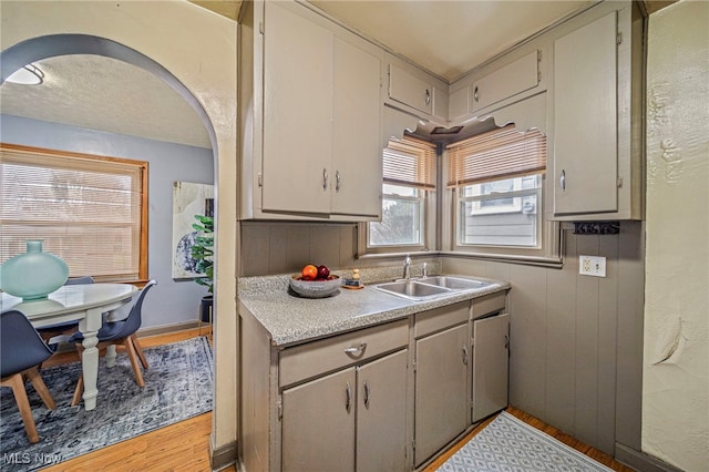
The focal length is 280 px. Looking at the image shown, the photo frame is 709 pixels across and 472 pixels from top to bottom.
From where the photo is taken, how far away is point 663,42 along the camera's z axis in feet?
4.55

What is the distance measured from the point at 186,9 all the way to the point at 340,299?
1.66 metres

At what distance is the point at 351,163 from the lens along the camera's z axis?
1.59 m

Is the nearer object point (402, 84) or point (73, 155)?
point (402, 84)

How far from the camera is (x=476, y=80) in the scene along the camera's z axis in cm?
200

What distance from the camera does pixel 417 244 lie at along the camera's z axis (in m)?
2.44

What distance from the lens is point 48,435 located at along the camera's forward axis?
1730 millimetres

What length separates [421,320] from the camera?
145 centimetres

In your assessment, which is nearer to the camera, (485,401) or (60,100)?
(485,401)

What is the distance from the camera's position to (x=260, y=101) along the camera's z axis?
4.25ft

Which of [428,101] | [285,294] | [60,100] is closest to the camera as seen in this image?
[285,294]

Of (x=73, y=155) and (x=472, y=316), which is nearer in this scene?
(x=472, y=316)

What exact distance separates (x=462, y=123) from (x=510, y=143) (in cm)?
38

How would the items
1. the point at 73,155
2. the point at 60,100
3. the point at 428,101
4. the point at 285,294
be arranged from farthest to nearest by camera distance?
the point at 73,155 → the point at 60,100 → the point at 428,101 → the point at 285,294

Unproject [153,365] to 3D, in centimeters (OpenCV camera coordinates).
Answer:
(-191, 123, 267)

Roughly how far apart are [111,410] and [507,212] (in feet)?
10.6

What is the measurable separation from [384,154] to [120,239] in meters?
3.28

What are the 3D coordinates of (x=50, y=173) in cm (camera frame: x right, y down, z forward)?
(-317, -65, 293)

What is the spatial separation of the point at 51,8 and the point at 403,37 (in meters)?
1.64

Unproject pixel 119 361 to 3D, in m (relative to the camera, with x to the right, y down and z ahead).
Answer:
(-2.26, 1.21, 2.70)

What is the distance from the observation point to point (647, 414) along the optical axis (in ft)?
4.78

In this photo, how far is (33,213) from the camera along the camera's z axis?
286 centimetres

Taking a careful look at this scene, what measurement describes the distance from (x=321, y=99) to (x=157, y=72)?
0.81 meters
